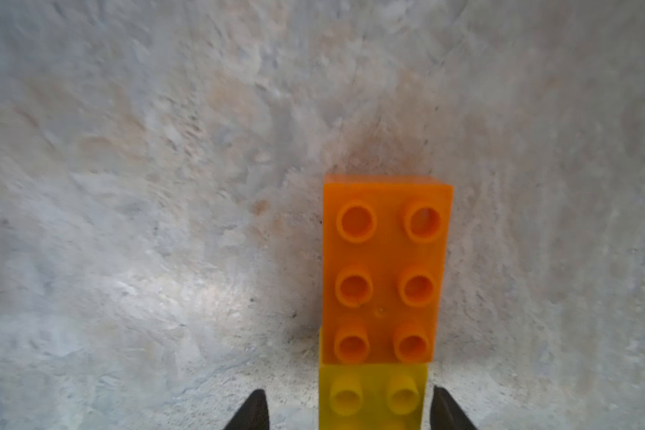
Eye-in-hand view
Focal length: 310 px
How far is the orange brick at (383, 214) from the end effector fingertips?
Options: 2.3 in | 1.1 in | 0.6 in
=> 2.3 in
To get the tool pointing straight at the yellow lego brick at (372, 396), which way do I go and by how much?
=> 0.3 in to the right, 0.3 in up
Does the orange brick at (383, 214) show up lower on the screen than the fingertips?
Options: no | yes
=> no
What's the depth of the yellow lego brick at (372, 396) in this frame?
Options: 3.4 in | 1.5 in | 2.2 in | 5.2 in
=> 3.4 in
